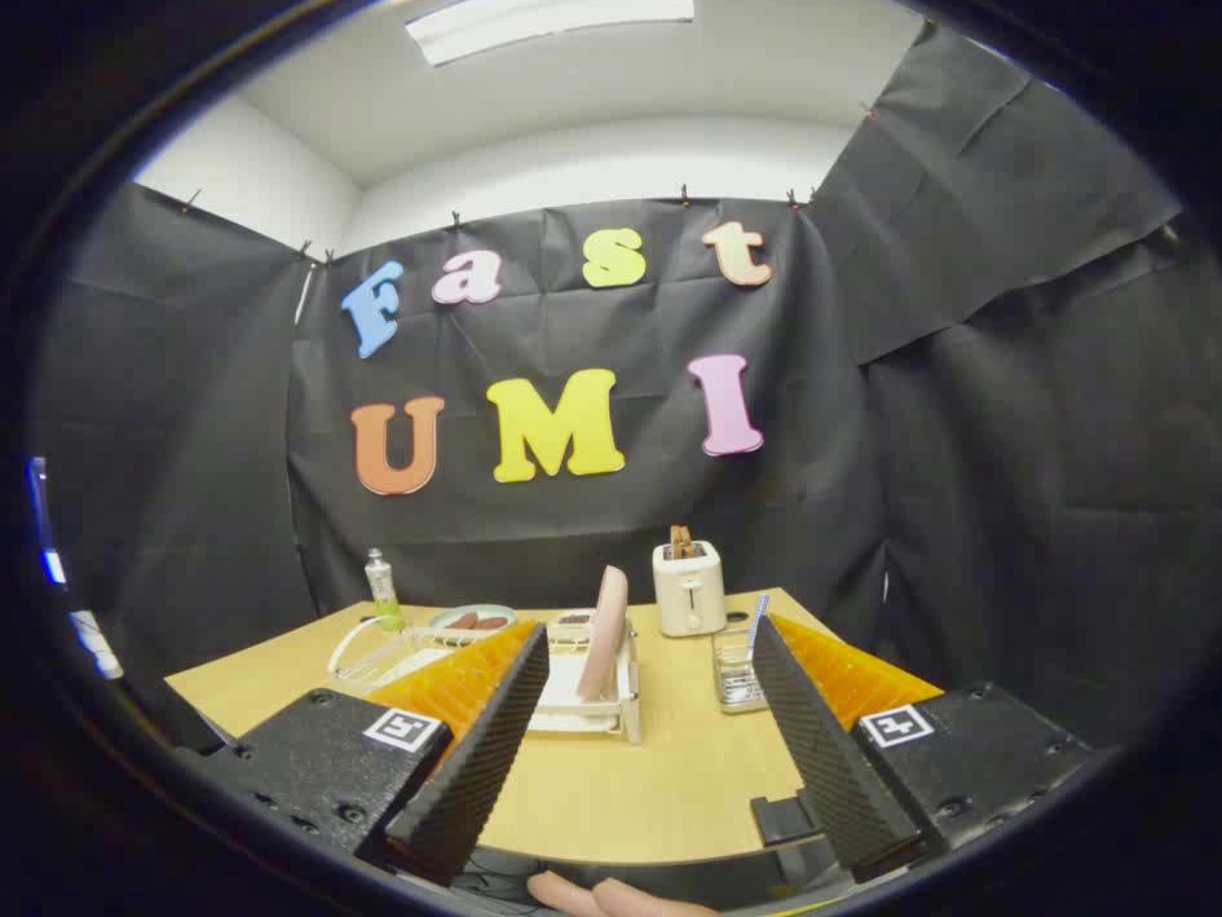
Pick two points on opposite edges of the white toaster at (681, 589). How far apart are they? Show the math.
Actual size ≈ 12.1 cm
Opposite edges: (656, 592), (722, 585)
Apparent size = √((722 − 656)² + (592 − 585)²) = 66 px
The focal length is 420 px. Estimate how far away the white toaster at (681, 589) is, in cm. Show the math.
Depth = focal length × actual size / apparent size = 420 × 12.1 / 66 = 77.0 cm
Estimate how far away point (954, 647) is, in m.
0.67
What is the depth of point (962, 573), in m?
0.69
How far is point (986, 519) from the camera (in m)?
0.64
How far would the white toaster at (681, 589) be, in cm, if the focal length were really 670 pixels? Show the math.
Depth = focal length × actual size / apparent size = 670 × 12.1 / 66 = 122.8 cm
